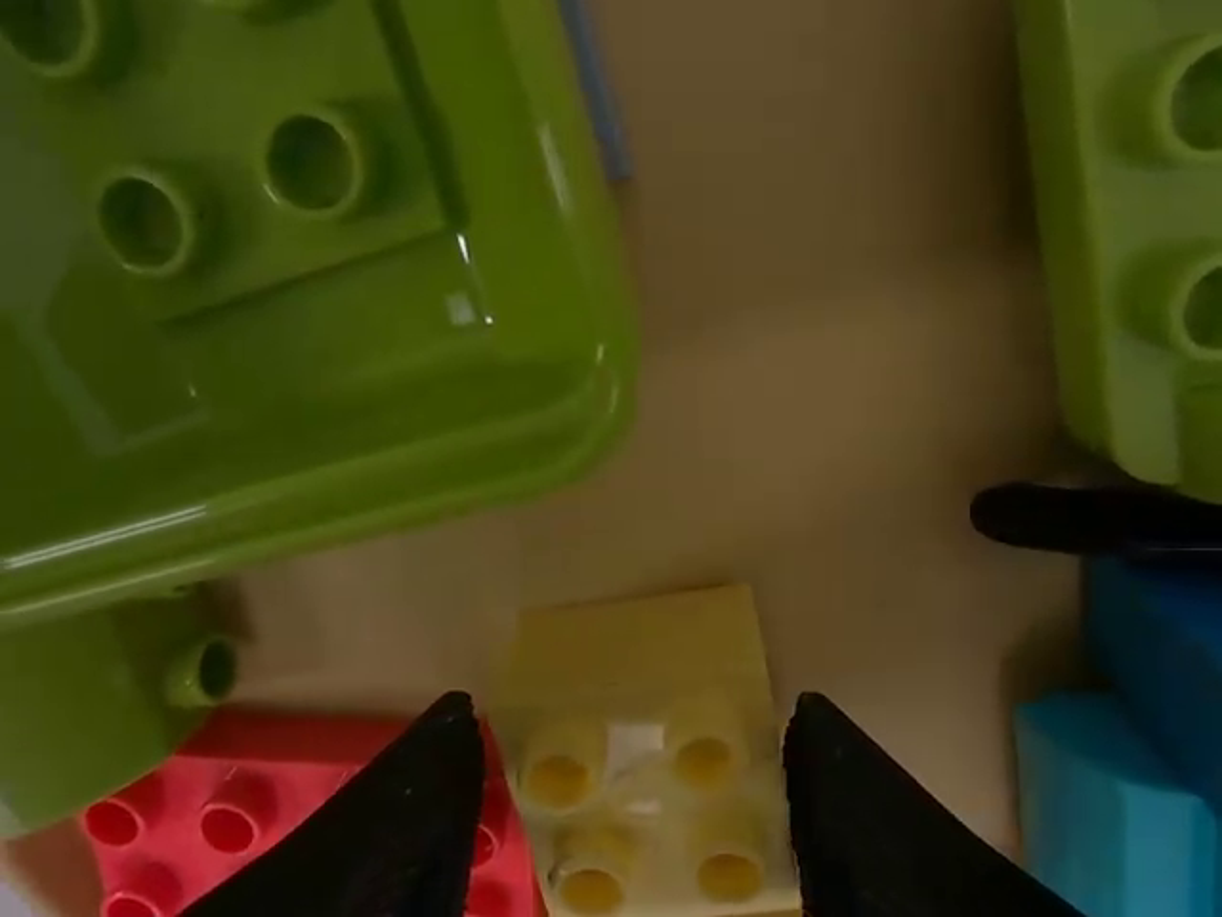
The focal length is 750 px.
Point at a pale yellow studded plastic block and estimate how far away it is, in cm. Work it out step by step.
Location: (640, 652)
Endpoints: (511, 782), (778, 748)
Span in the image = sqrt((778 - 511)**2 + (782 - 748)**2) = 269 px
Real span ~ 3.0 cm
Distance from the camera = focal length * real span / span in the image = 750 * 3.0 / 269 = 8.4 cm
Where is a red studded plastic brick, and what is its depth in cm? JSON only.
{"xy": [260, 763], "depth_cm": 9.8}
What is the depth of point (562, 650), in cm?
9.0
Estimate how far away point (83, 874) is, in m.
0.118
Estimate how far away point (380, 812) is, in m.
0.063
